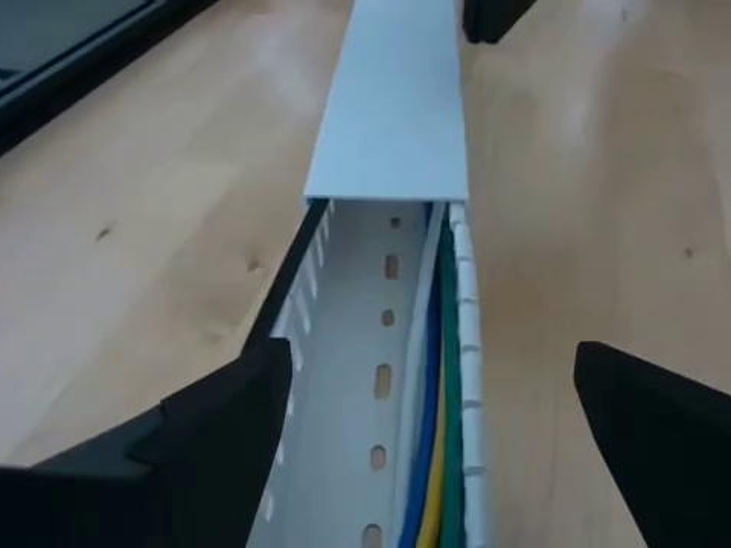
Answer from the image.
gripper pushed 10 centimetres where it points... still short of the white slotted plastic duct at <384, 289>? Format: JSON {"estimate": false}
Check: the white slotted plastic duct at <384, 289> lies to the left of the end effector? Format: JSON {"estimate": true}
